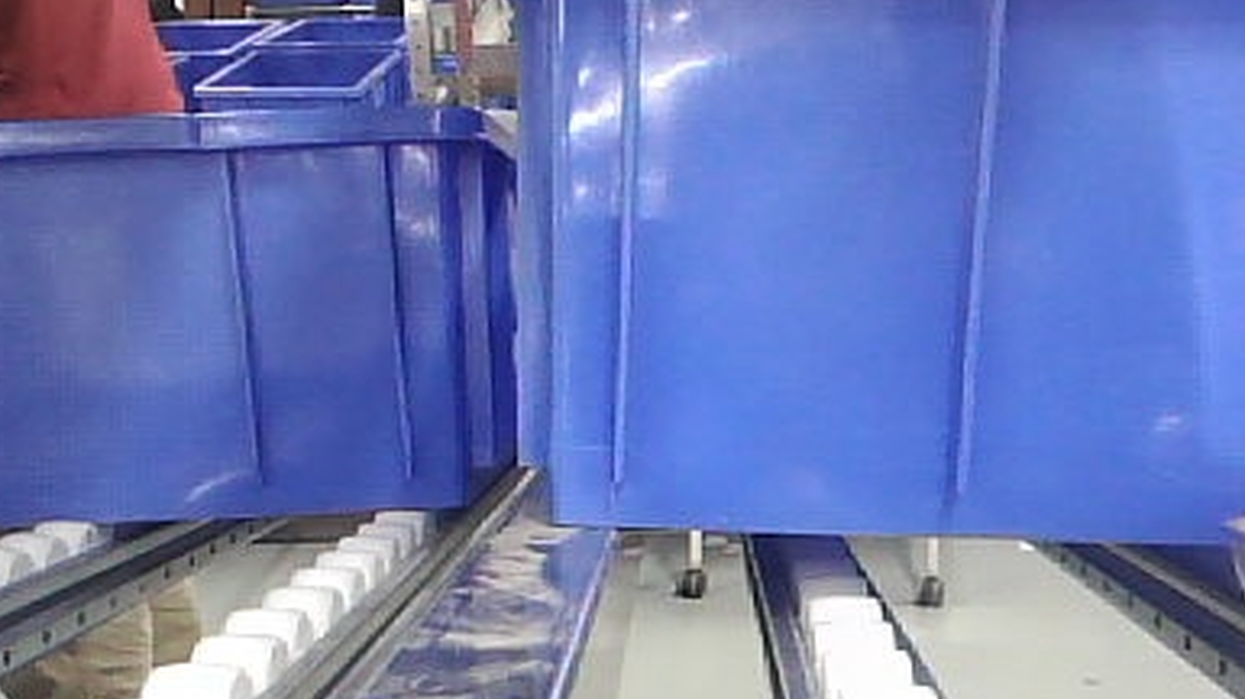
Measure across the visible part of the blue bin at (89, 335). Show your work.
Actual span ≈ 17.5 cm
Edge pixels: (80, 124), (97, 518)
Apparent span = sqrt((97 - 80)^2 + (518 - 124)^2) = 394 px
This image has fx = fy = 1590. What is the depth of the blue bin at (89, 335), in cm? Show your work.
Depth = focal length * actual span / apparent span = 1590 * 17.5 / 394 = 70.6 cm
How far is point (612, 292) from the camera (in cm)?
46.8
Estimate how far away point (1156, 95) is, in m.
0.448
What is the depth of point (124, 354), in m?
0.712
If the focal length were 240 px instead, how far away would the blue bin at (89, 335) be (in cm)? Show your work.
Depth = focal length * actual span / apparent span = 240 * 17.5 / 394 = 10.7 cm
